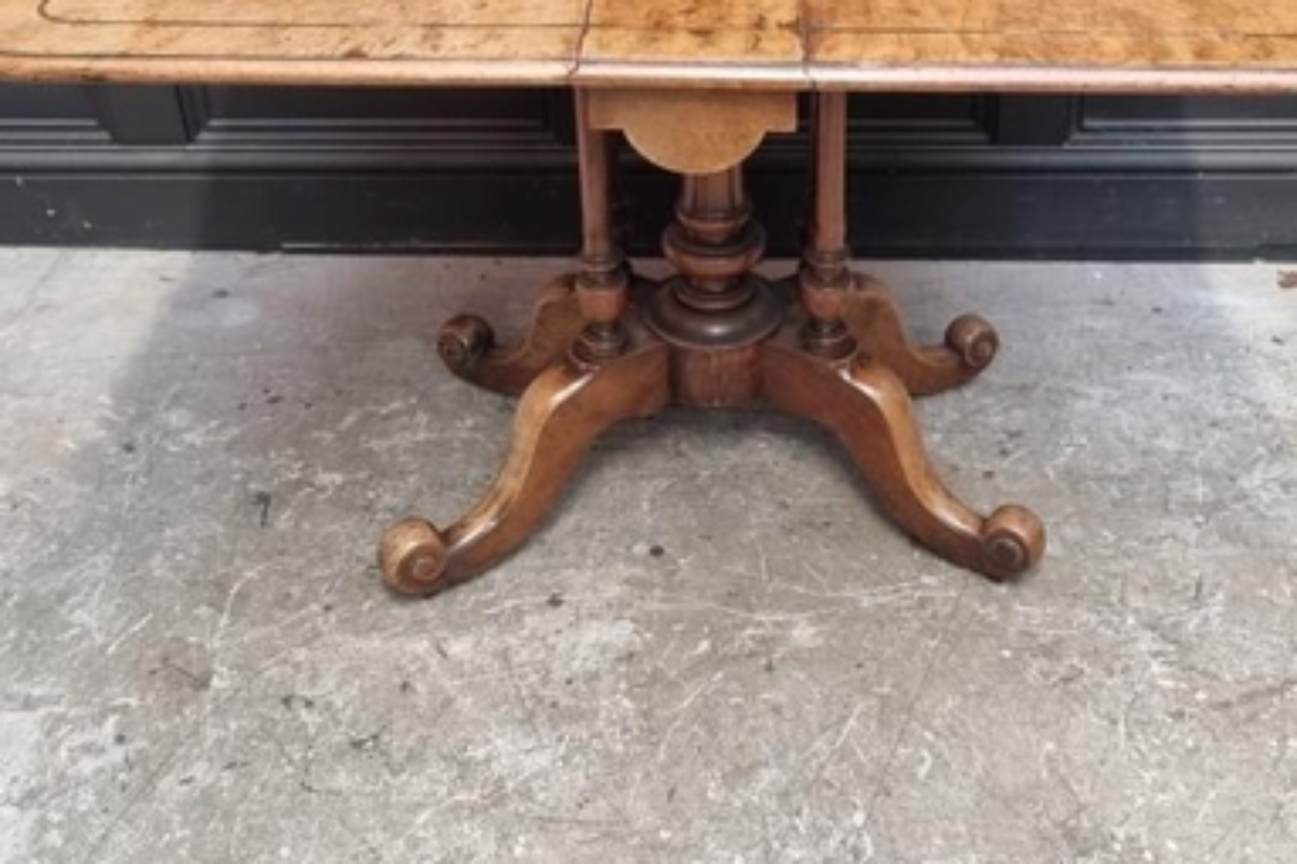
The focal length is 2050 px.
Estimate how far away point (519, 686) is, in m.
1.82
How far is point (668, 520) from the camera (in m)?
1.98
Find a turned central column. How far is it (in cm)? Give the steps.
Pixel: (716, 293)
Endpoints: (712, 174), (716, 404)
Apparent size = sqrt((716 - 712)^2 + (404 - 174)^2) = 230 px
Actual size ≈ 22.0 cm
Depth = focal length * actual size / apparent size = 2050 * 22.0 / 230 = 196.1 cm
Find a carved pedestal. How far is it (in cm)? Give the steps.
Pixel: (712, 343)
Endpoints: (448, 357), (990, 330)
Apparent size = sqrt((990 - 448)^2 + (357 - 330)^2) = 543 px
Actual size ≈ 51.3 cm
Depth = focal length * actual size / apparent size = 2050 * 51.3 / 543 = 193.7 cm
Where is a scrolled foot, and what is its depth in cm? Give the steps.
Pixel: (529, 465)
Endpoints: (397, 591), (662, 343)
Apparent size = sqrt((662 - 397)^2 + (591 - 343)^2) = 363 px
Actual size ≈ 33.9 cm
Depth = focal length * actual size / apparent size = 2050 * 33.9 / 363 = 191.4 cm
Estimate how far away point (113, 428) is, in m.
2.12
